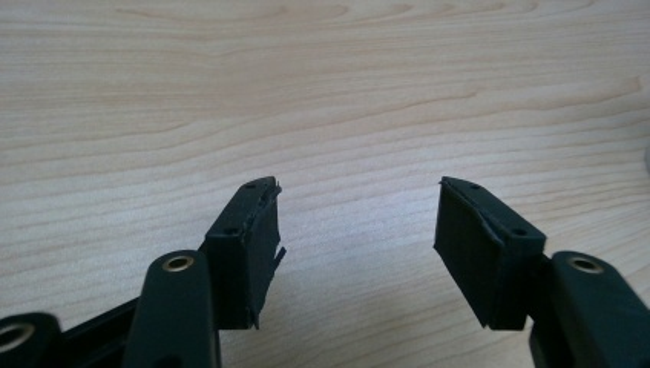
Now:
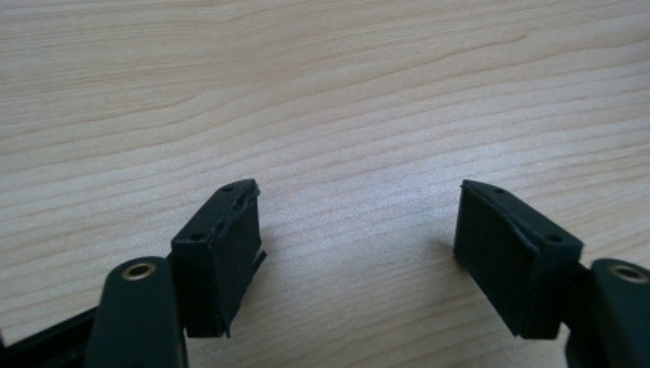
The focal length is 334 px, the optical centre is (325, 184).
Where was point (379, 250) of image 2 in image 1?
[349, 272]
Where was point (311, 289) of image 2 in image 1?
[290, 304]
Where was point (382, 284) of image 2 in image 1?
[351, 301]
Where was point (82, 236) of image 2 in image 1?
[74, 250]
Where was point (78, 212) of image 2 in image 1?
[71, 227]
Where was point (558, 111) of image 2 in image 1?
[498, 159]
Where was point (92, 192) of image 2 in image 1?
[85, 208]
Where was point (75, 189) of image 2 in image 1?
[68, 205]
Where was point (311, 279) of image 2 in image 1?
[290, 296]
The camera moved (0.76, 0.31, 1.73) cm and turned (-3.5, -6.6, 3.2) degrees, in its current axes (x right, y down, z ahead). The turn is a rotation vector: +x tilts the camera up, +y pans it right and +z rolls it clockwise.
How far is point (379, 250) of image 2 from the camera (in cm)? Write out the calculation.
Same point in image 1: (349, 272)
Lens distortion: small
Without the rotation = (349, 272) rotated by (3.5, 6.6, -3.2) degrees = (392, 249)
Shift in x = 392 − 379 = 13 px
Pixels from centre = 392 − 325 = 67 px
Depth = (focal length × move right − pixels from centre × move ahead) / shift = (334 × 0.76 − 67 × 1.73) / 13 = (253.84 − 115.91) / 13 = 137.93 / 13 = 10.6 cm
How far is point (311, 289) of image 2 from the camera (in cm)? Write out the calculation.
Same point in image 1: (290, 304)
Lens distortion: small
Without the rotation = (290, 304) rotated by (3.5, 6.6, -3.2) degrees = (335, 282)
Shift in x = 335 − 311 = 24 px
Pixels from centre = 335 − 325 = 10 px
Depth = (focal length × move right − pixels from centre × move ahead) / shift = (334 × 0.76 − 10 × 1.73) / 24 = (253.84 − 17.3) / 24 = 236.54 / 24 = 9.9 cm
